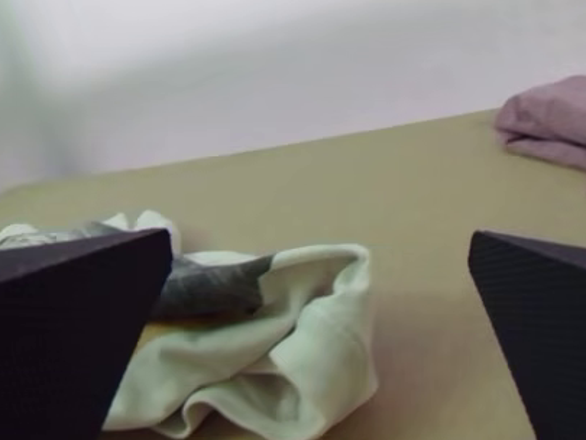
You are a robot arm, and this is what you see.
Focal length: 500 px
**Range to the point at column 158, row 374, in centimeters? Format: JSON**
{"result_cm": 23.0}

**What distance is the point at column 2, row 226 from the camera at, in centimeters? Format: JSON**
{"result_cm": 70.3}

**Estimate the distance from the camera to the point at column 582, row 390. Use centimeters. Format: JSON**
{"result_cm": 6.5}

**The point at column 287, row 91 to the point at column 2, row 226, how far, in centimeters? Format: JSON**
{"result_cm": 50.2}

**20 centimeters — is the point at column 135, row 294 closer than that to the camera? Format: JSON**
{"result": true}

**what depth is the point at column 304, row 144 at
Use centimeters. Format: JSON**
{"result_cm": 60.5}

**What is the distance between the camera and the point at column 287, row 91, in centimeters? Format: JSON**
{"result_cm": 67.0}

**The point at column 104, row 434 is how far from the camera, in centimeters? Format: JSON**
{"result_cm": 26.8}

